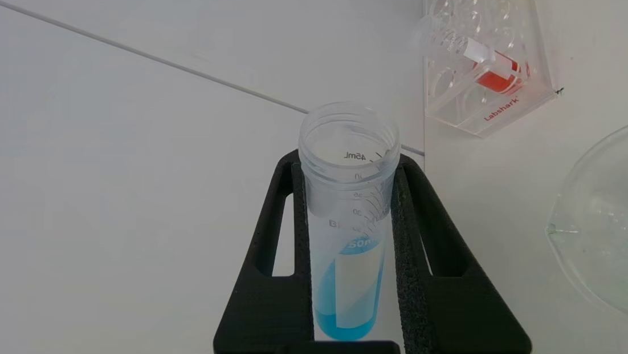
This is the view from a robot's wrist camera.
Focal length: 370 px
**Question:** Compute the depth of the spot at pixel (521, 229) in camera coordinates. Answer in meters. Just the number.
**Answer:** 0.321

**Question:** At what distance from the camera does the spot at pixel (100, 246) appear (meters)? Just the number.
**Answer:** 0.291

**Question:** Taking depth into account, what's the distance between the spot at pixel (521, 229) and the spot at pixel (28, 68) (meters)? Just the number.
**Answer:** 0.452

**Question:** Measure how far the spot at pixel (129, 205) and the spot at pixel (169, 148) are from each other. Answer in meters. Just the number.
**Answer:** 0.064

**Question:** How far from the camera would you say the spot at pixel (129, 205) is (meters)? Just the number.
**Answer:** 0.310

